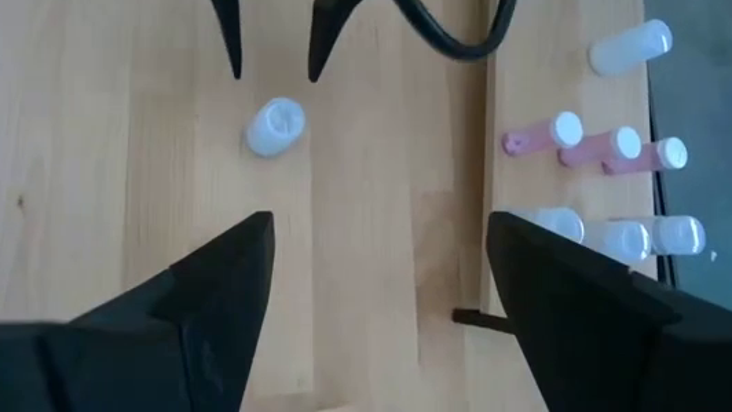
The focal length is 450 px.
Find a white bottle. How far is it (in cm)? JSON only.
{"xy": [622, 51], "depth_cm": 41.4}
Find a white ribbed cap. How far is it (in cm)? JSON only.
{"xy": [625, 135], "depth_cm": 35.5}
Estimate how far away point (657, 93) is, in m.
1.859
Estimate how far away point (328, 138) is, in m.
0.384
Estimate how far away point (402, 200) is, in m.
0.398
